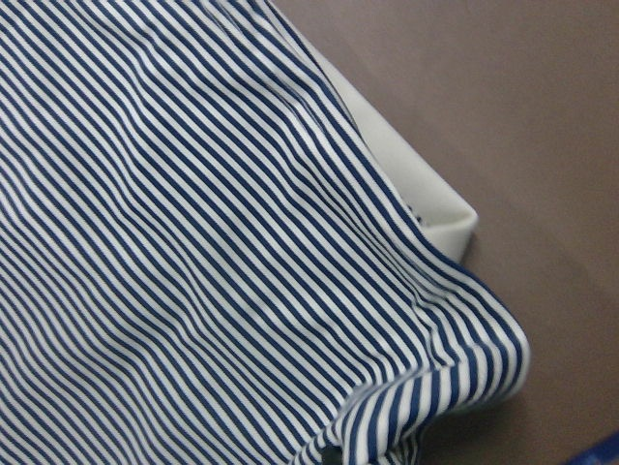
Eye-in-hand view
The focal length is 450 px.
Q: Could you estimate how far the spot at pixel x=221, y=325 is from the camera? Measure in centimeters.
A: ~23 centimetres
Q: Could you estimate how far the spot at pixel x=438, y=431 is from the camera? Measure in centimeters.
A: ~22 centimetres
Q: Could you estimate how far the spot at pixel x=184, y=373 is from the camera? Measure in centimeters.
A: ~24 centimetres
Q: Could you estimate how far the spot at pixel x=383, y=115 is from the camera? Measure in centimeters.
A: ~22 centimetres
Q: Could you estimate how far the spot at pixel x=162, y=374 is from the camera? Measure in centimeters.
A: ~24 centimetres
Q: Could you estimate how far the spot at pixel x=400, y=196 is from the camera? Measure in centimeters.
A: ~22 centimetres
Q: Depth to the spot at pixel x=181, y=66, please. Measure in centimeters.
A: ~23 centimetres
